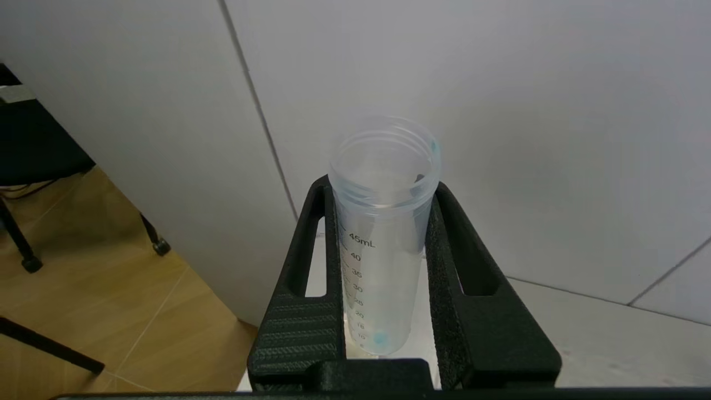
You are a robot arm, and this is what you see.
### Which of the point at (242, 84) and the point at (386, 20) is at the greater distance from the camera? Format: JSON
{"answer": "point at (242, 84)"}

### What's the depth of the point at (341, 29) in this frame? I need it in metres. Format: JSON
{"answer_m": 0.258}

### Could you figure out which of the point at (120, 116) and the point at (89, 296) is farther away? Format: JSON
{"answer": "point at (89, 296)"}

